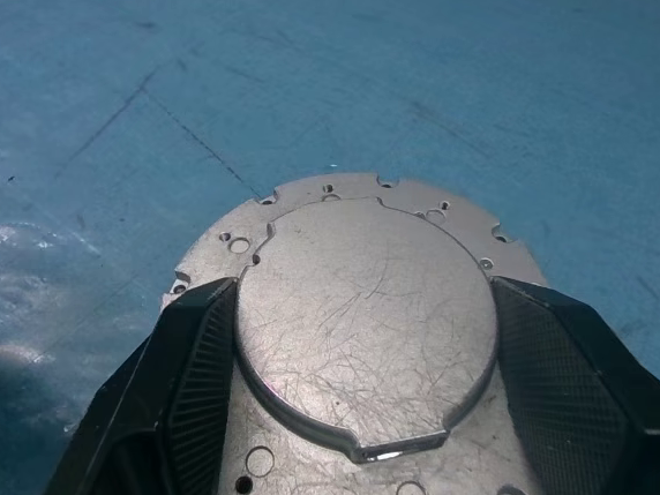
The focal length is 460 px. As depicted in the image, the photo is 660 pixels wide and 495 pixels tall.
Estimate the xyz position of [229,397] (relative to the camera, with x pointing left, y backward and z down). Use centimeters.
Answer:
(1.9, -8.7, 2.9)

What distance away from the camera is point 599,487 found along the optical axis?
6.6 cm

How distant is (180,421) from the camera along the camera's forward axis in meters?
0.06

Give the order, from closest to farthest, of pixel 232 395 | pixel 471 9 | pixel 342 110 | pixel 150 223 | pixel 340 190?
1. pixel 232 395
2. pixel 340 190
3. pixel 150 223
4. pixel 342 110
5. pixel 471 9

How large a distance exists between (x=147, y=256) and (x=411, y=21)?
0.634ft

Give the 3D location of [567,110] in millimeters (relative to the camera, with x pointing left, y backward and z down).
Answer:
(-109, -212, -63)

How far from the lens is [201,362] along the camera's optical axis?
0.242 feet

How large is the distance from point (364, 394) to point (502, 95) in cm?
18.1

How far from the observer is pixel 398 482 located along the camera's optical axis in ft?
0.26

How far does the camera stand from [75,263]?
14.7 cm

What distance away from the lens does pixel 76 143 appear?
17.8cm

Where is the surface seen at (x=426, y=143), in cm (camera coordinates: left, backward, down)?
(-4.0, -19.3, -4.4)

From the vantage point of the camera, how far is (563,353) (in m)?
0.07

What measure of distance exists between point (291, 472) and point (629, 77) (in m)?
0.25

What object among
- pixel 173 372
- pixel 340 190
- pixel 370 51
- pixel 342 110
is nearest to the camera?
pixel 173 372

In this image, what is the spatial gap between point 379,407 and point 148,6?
25.2cm

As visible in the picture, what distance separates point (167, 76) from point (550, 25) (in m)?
0.21

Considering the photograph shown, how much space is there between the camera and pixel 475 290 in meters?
0.10

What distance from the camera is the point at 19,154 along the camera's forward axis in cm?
17.3

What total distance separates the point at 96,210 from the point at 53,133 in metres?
0.05

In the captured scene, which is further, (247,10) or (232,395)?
(247,10)

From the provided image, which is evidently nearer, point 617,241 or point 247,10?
point 617,241

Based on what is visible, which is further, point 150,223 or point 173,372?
point 150,223
